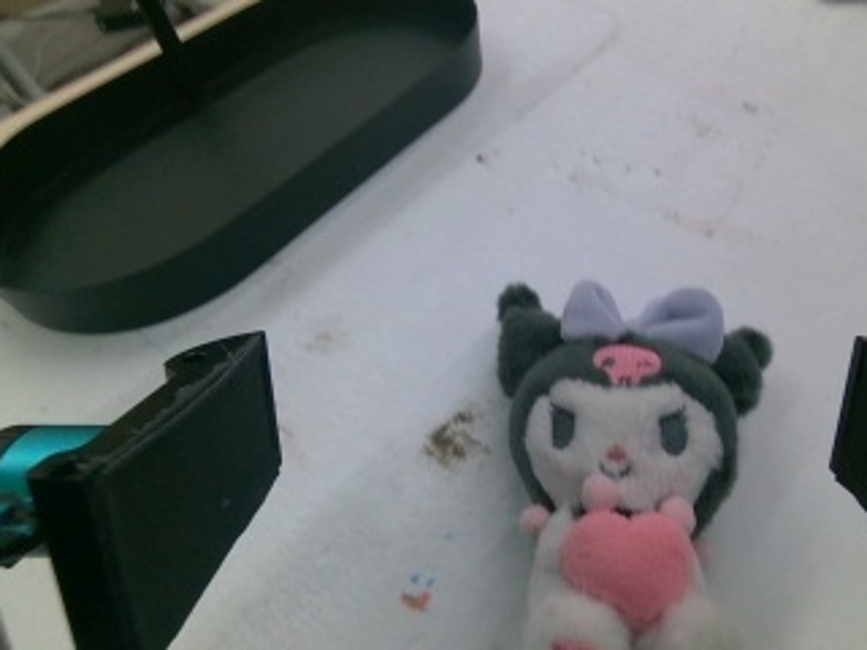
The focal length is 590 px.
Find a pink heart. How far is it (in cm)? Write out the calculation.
Pixel: (629, 561)
Edge pixels: (599, 598), (661, 516)
Apparent size = √((661 − 599)² + (598 − 516)²) = 103 px
True size ≈ 2.4 cm
Depth = focal length × true size ÷ apparent size = 590 × 2.4 ÷ 103 = 13.7 cm
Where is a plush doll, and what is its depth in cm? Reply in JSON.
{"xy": [629, 391], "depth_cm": 15.5}
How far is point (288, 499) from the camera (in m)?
0.20
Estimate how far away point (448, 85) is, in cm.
31.5
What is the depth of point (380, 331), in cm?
23.9
